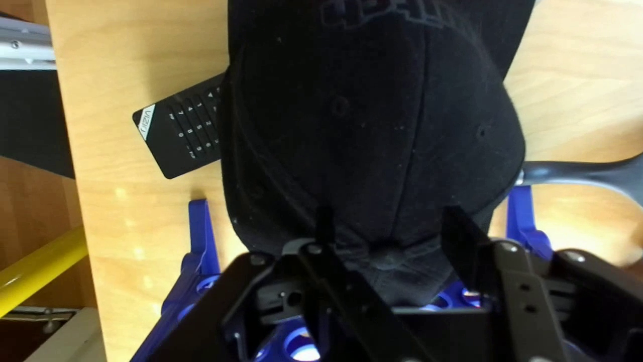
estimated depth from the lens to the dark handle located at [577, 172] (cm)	27
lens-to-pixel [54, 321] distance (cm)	121
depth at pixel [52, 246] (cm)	77
